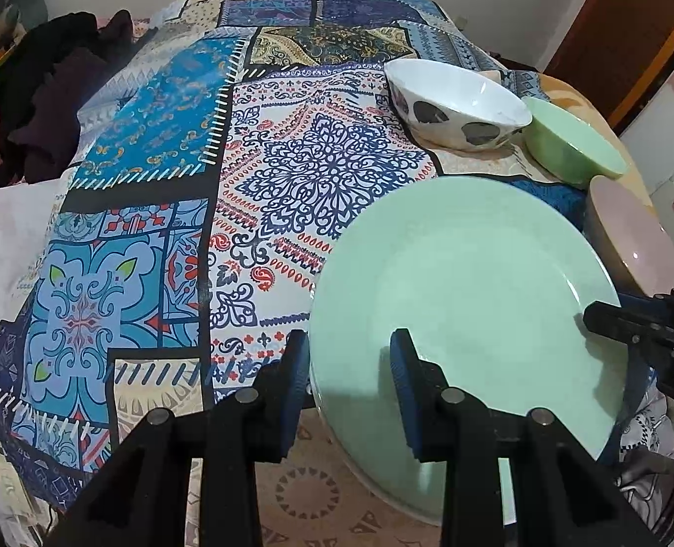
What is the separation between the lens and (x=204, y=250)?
0.182 meters

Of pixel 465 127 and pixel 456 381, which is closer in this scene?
pixel 456 381

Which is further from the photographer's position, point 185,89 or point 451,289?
point 185,89

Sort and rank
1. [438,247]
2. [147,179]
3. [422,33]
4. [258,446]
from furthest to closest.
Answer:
[422,33], [147,179], [438,247], [258,446]

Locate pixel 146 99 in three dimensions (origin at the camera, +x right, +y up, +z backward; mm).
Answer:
(-213, 187, -244)

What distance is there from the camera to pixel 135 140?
227 mm

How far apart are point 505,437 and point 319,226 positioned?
0.507 feet

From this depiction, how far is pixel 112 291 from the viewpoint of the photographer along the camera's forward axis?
16.1cm

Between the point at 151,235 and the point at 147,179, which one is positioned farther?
the point at 147,179

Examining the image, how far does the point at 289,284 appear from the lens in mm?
172

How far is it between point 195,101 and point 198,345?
252mm

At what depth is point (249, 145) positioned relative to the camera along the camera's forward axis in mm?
234

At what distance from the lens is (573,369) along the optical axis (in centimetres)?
12.4

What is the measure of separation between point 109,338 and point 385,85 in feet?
1.065

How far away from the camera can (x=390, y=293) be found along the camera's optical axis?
0.456ft

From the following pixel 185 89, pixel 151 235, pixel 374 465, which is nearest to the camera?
pixel 374 465

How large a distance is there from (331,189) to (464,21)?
184.2cm

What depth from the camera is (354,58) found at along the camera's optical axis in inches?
12.29

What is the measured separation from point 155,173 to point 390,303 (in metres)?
0.215

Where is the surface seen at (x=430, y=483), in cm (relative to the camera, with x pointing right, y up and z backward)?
(3.6, -8.5, -9.7)

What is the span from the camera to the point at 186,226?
0.622 feet

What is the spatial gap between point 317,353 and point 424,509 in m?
0.082

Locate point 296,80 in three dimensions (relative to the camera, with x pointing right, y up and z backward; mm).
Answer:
(-44, 197, -264)
